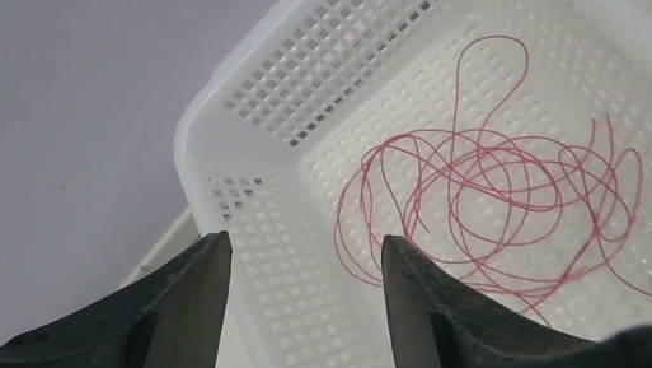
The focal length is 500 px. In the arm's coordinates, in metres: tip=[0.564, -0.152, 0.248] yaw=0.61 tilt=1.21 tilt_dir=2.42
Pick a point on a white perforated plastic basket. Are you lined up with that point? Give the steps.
White perforated plastic basket: at (343, 68)
Where the gripper would land, going straight down: (494, 281)
Error right in the image ≈ -0.081 m
Error up in the image ≈ 0.156 m
Image right, in the arm's axes = (cos(yaw), sin(yaw)) = (cos(0.61), sin(0.61)) = (0.820, 0.573)
Image up, in the arm's axes = (-sin(yaw), cos(yaw)) = (-0.573, 0.820)
Move = error right × image right + error up × image up = -0.081 × (0.820, 0.573) + 0.156 × (-0.573, 0.820) = (-0.156, 0.082) m
New position = tip + move = (0.564, -0.152) + (-0.156, 0.082) = (0.408, -0.070) m
Length of the move = √((-0.156)² + 0.082²) = 0.176 m
Lined up (within 0.02 m)? 0.176 ≥ 0.02, so no
